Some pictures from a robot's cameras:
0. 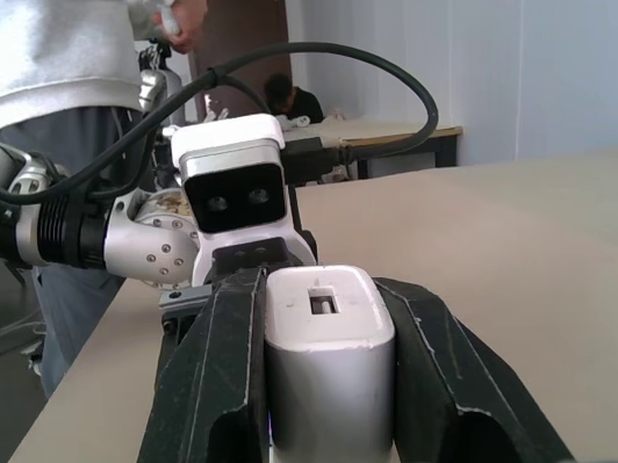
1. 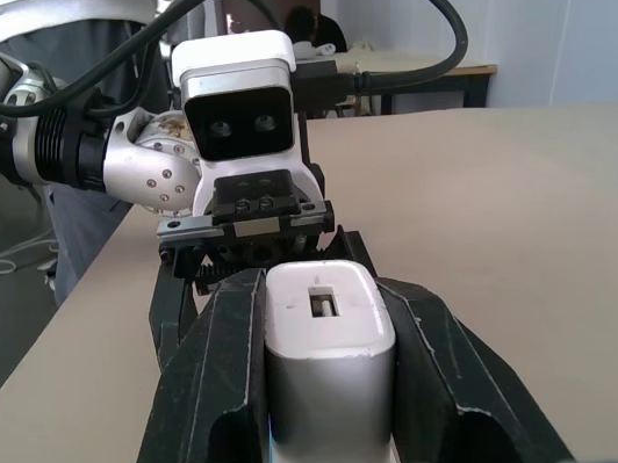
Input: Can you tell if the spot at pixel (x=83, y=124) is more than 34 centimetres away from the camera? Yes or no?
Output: No
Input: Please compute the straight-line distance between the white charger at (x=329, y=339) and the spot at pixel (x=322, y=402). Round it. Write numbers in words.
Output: One centimetre
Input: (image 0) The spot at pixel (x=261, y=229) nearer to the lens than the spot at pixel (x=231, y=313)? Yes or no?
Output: No
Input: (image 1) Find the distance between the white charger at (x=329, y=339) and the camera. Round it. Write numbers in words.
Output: Seven centimetres
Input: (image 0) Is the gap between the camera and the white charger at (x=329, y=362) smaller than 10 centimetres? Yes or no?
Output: Yes
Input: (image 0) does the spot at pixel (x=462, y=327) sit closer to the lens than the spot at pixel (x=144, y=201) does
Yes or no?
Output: Yes
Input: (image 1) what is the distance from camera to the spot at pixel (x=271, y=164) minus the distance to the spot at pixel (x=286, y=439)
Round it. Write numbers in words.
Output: Eleven centimetres
